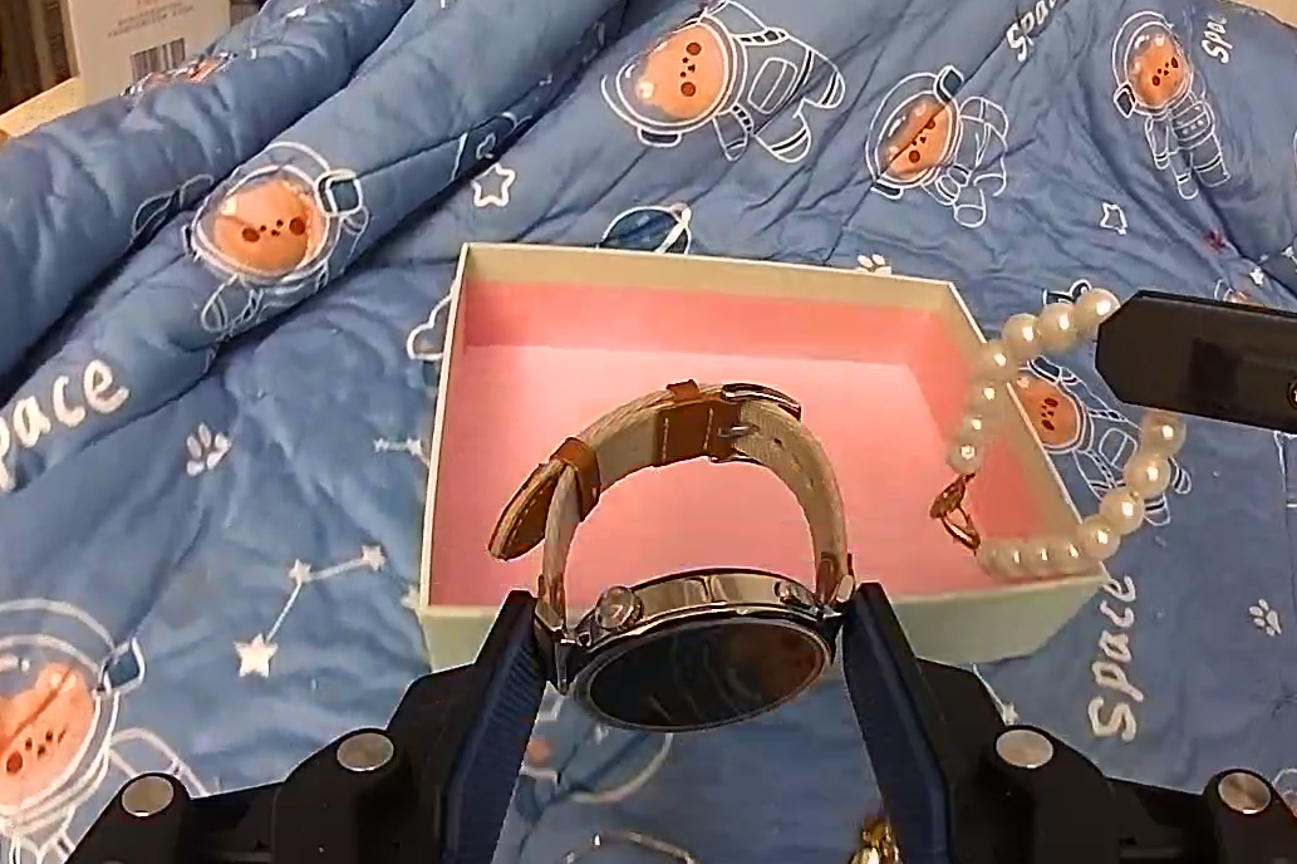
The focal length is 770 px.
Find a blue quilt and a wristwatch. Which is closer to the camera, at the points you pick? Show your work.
Blue quilt: at (62, 457), depth: about 18.3 cm
Wristwatch: at (689, 649), depth: about 10.5 cm
Comparison: 10.5 < 18.3
Closer to the camera: wristwatch
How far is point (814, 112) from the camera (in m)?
0.362
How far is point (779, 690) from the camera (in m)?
0.118
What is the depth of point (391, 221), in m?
0.298
